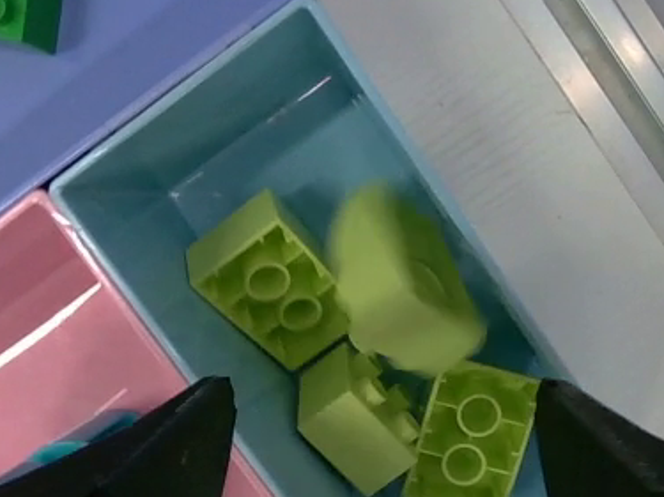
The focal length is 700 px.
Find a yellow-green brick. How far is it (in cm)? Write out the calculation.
Location: (358, 421)
Endpoints: (309, 368), (409, 468)
Apparent size = sqrt((409 - 309)^2 + (468 - 368)^2) = 141 px
Physical size: about 4.2 cm
Distance from the camera = focal length * physical size / apparent size = 700 * 4.2 / 141 = 20.9 cm
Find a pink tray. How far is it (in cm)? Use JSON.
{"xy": [16, 342], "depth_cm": 23.0}
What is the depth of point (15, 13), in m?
0.20
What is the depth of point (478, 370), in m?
0.20
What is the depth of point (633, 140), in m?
0.24
